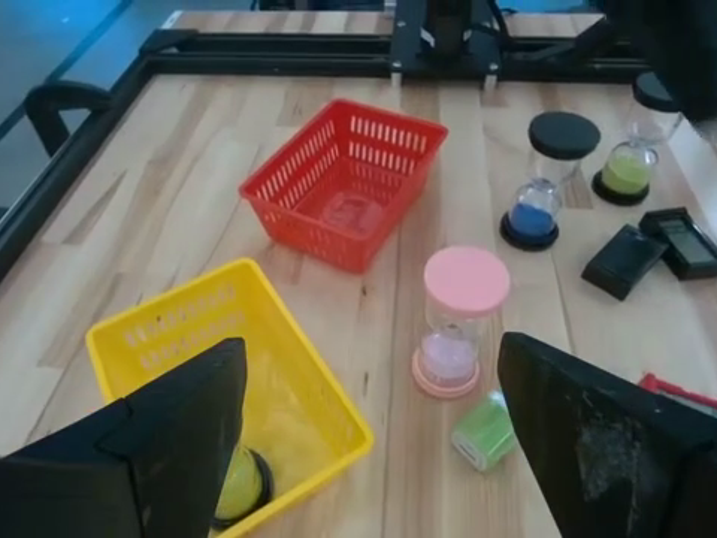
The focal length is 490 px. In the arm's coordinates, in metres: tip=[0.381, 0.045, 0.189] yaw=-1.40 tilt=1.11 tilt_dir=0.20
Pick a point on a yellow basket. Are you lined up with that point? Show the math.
Yellow basket: pixel (306, 431)
Going straight down, the gripper lands: below the image
Offset right in the image ≈ -0.042 m
Offset up in the image ≈ 0.075 m
Image right, in the arm's axes = (cos(yaw), sin(yaw)) = (cos(-1.40), sin(-1.40)) = (0.170, -0.985)
Image up, in the arm's axes = (-sin(yaw), cos(yaw)) = (0.985, 0.170)
Move = offset right * image right + offset up * image up = -0.042 * (0.170, -0.985) + 0.075 * (0.985, 0.170) = (0.067, 0.054) m
Goal = tip + move = (0.381, 0.045) + (0.067, 0.054) = (0.448, 0.099) m
Length of the move = sqrt(0.067^2 + 0.054^2) = 0.086 m
Lined up (within 0.02 m)? 0.086 >= 0.02, so no
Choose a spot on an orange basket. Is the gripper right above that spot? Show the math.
Orange basket: pixel (333, 192)
Going straight down, the gripper lands: below the image
Offset right in the image ≈ -0.024 m
Offset up in the image ≈ 0.306 m
Image right, in the arm's axes = (cos(yaw), sin(yaw)) = (cos(-1.40), sin(-1.40)) = (0.170, -0.985)
Image up, in the arm's axes = (-sin(yaw), cos(yaw)) = (0.985, 0.170)
Move = offset right * image right + offset up * image up = -0.024 * (0.170, -0.985) + 0.306 * (0.985, 0.170) = (0.297, 0.076) m
Goal = tip + move = (0.381, 0.045) + (0.297, 0.076) = (0.678, 0.121) m
Length of the move = sqrt(0.297^2 + 0.076^2) = 0.307 m
Lined up (within 0.02 m)? 0.307 >= 0.02, so no
